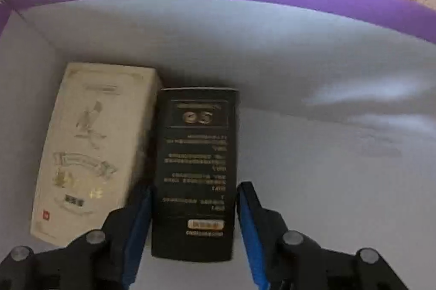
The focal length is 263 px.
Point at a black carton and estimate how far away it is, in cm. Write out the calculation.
Pixel: (195, 174)
Endpoints: (153, 174), (236, 176)
Span in the image = sqrt((236 - 153)^2 + (176 - 174)^2) = 83 px
Actual span ≈ 3.7 cm
Distance from the camera = focal length * actual span / span in the image = 263 * 3.7 / 83 = 11.7 cm
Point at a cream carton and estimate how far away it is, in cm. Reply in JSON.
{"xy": [94, 151], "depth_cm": 11.4}
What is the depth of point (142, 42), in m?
0.103
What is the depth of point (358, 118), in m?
0.133
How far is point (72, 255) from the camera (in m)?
0.065
